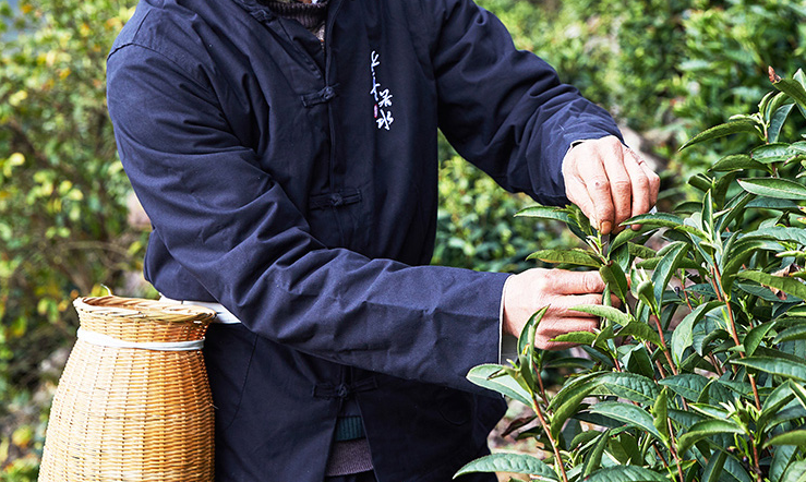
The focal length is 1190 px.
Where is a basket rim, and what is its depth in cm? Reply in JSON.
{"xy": [142, 309], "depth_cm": 157.6}
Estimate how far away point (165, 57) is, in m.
1.495
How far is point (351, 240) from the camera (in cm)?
160.4
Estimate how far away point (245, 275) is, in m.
1.400
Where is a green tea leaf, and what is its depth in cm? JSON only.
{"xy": [509, 466], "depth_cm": 112.4}
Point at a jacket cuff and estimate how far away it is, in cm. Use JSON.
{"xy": [503, 337], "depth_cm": 133.3}
